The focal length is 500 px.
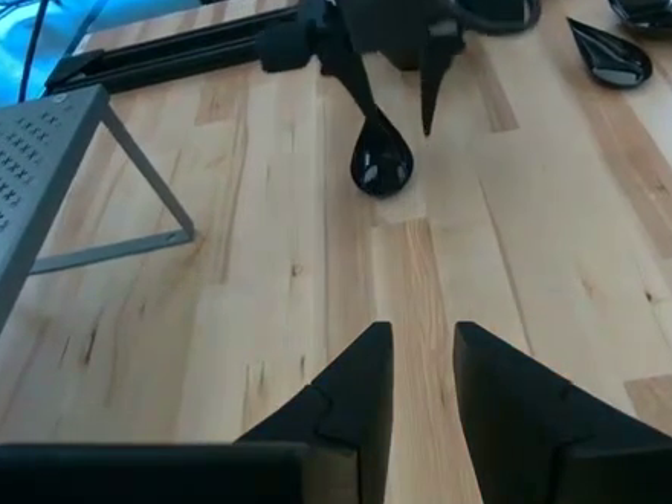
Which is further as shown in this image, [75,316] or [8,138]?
[75,316]

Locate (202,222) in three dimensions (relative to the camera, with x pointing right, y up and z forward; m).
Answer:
(-0.111, 0.025, 0.427)

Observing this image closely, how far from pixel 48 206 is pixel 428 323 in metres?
0.218

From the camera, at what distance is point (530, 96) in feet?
1.378

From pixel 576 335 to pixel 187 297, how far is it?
0.270m

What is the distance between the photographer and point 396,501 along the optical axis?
0.249 meters

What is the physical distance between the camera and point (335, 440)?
5.8 cm

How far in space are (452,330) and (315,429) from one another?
25.3 centimetres

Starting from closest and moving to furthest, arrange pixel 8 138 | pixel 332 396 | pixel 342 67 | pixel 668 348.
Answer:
pixel 332 396
pixel 668 348
pixel 8 138
pixel 342 67

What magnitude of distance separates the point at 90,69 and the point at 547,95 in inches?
21.38

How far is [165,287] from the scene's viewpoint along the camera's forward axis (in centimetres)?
38.9

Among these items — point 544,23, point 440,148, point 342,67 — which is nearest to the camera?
point 342,67

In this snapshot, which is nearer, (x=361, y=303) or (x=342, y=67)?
(x=361, y=303)

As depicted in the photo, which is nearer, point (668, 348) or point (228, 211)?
point (668, 348)

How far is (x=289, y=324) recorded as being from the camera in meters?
0.337

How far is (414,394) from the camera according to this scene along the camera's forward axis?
0.922 ft

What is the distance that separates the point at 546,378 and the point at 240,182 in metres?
0.399

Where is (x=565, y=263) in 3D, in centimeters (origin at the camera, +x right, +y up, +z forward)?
(14.9, -0.7, 30.7)

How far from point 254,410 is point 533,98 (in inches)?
13.31

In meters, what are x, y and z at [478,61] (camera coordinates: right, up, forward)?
(0.139, 0.185, 0.473)

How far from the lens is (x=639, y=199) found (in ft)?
1.061

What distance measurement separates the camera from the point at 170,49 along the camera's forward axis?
0.630m

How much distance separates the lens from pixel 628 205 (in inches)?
12.68
